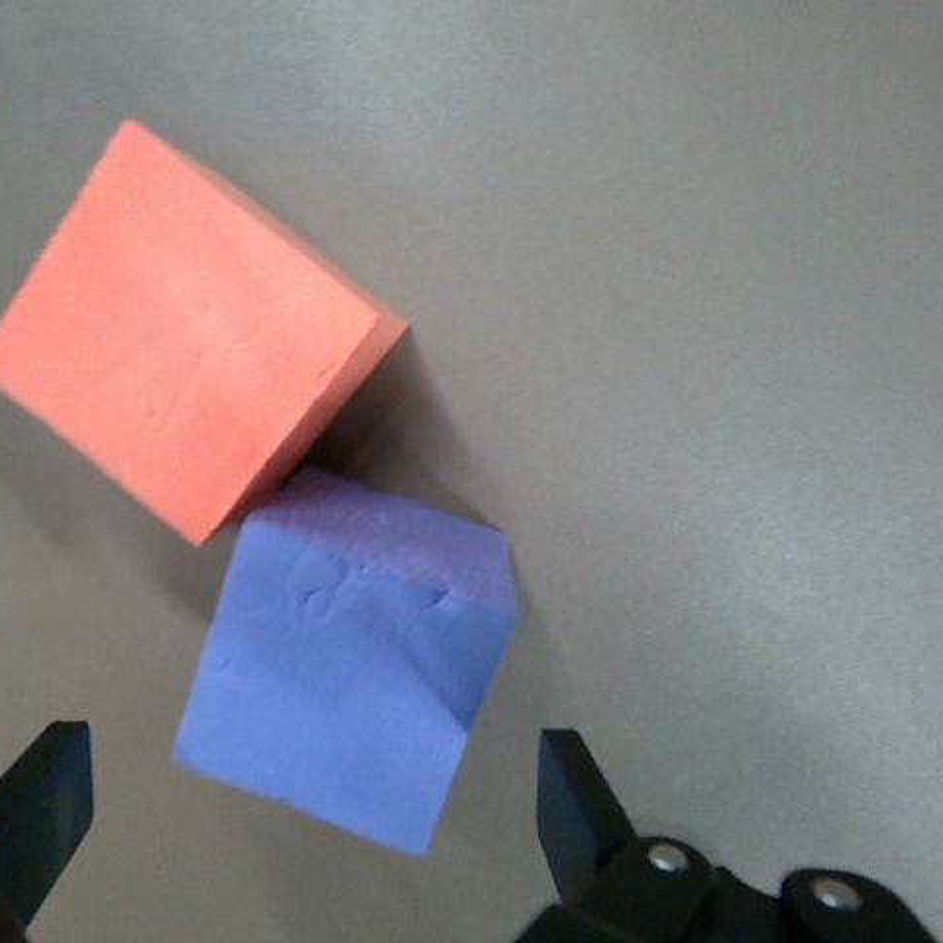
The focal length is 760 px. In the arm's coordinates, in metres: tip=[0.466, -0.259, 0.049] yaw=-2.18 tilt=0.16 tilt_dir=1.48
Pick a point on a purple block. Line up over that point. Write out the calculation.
Purple block: at (350, 678)
Where the gripper would land: (315, 767)
Error right in the picture ~ 0.008 m
Error up in the picture ~ 0.022 m
Picture right, in the arm's axes = (cos(yaw), sin(yaw)) = (cos(-2.18), sin(-2.18)) = (-0.572, -0.820)
Picture up, in the arm's axes = (-sin(yaw), cos(yaw)) = (0.820, -0.572)
Move = error right * picture right + error up * picture up = 0.008 * (-0.572, -0.820) + 0.022 * (0.820, -0.572) = (0.013, -0.019) m
Goal = tip + move = (0.466, -0.259) + (0.013, -0.019) = (0.479, -0.278) m
Length of the move = sqrt(0.013**2 + (-0.019)**2) = 0.023 m
Lined up before moving (within 0.02 m)? 0.023 >= 0.02, so no
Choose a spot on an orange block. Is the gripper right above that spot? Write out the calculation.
Orange block: at (181, 403)
Where the gripper would land: (315, 767)
Error right in the picture ~ -0.025 m
Error up in the picture ~ 0.079 m
Picture right, in the arm's axes = (cos(yaw), sin(yaw)) = (cos(-2.18), sin(-2.18)) = (-0.572, -0.820)
Picture up, in the arm's axes = (-sin(yaw), cos(yaw)) = (0.820, -0.572)
Move = error right * picture right + error up * picture up = -0.025 * (-0.572, -0.820) + 0.079 * (0.820, -0.572) = (0.079, -0.025) m
Goal = tip + move = (0.466, -0.259) + (0.079, -0.025) = (0.545, -0.284) m
Length of the move = sqrt(0.079**2 + (-0.025)**2) = 0.083 m
Lined up (within 0.02 m)? 0.083 >= 0.02, so no
